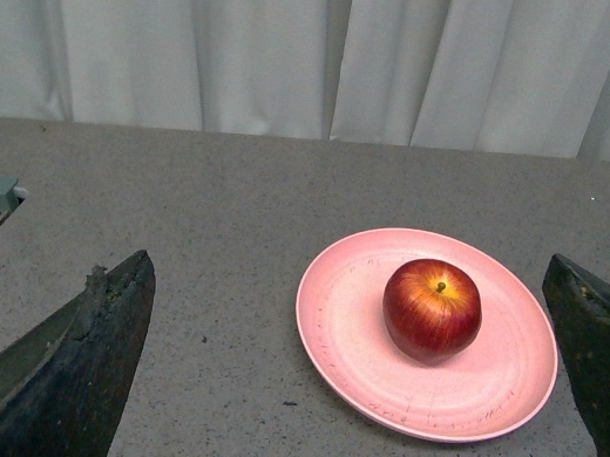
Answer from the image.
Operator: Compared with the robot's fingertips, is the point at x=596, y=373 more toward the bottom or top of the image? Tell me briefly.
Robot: The point at x=596, y=373 is closer to the bottom edge than the robot's fingertips.
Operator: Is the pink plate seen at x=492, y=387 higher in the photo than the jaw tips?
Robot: No.
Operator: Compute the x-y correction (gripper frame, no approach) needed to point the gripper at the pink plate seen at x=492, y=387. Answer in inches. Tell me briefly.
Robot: Go 5.7 in right and 10.6 in down.
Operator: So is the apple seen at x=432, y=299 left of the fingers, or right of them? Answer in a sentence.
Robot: In this image, the apple seen at x=432, y=299 sits on the gripper's right.
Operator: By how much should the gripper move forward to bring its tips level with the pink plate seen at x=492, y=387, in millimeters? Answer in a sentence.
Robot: The forward distance from the fingertips along the approach axis to the pink plate seen at x=492, y=387 is 167 mm.
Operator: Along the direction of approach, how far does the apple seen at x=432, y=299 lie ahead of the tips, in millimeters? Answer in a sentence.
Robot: Moving straight along its axis, the tool tip reaches the level of the apple seen at x=432, y=299 after 194 mm.
